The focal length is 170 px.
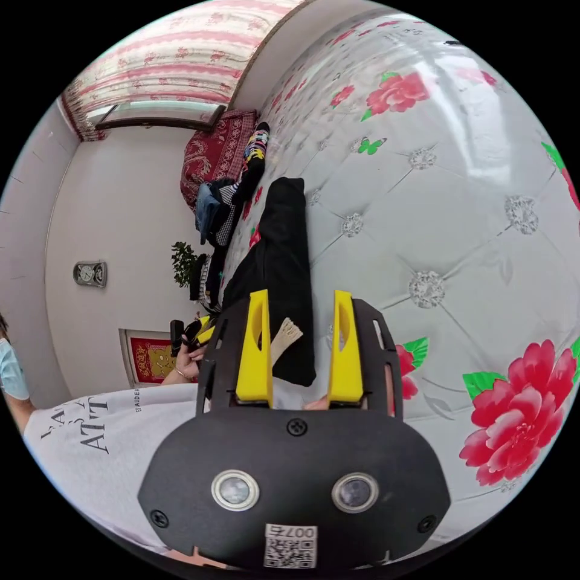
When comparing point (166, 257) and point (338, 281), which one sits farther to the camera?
point (166, 257)

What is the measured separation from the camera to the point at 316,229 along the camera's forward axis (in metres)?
0.262

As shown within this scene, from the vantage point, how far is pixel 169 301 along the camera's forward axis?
1.644 meters

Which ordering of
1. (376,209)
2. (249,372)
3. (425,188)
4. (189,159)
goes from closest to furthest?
(249,372), (425,188), (376,209), (189,159)

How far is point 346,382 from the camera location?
6.1cm

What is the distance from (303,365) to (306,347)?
24 millimetres

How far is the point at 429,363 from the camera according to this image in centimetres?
10.5

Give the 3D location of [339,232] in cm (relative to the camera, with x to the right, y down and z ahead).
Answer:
(6.6, -8.4, 21.5)

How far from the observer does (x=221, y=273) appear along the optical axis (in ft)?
3.866

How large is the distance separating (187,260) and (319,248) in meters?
1.500

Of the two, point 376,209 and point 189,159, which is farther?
point 189,159

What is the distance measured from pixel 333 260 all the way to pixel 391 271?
0.287ft

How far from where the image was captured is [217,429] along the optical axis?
0.041 meters

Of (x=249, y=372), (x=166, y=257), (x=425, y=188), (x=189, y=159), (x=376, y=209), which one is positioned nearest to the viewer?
(x=249, y=372)

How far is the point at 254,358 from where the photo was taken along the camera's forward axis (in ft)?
0.236

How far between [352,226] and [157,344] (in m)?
2.405

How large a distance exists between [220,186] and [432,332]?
4.127 ft

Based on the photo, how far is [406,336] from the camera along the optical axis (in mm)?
128

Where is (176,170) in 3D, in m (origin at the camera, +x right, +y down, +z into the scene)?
(-1.307, -1.409, 1.355)

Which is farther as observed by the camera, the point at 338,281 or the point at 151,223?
the point at 151,223

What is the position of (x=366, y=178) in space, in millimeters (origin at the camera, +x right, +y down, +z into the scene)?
(99, -152, 179)

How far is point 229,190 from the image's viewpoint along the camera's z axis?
803mm

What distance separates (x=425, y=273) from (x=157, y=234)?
2.219m
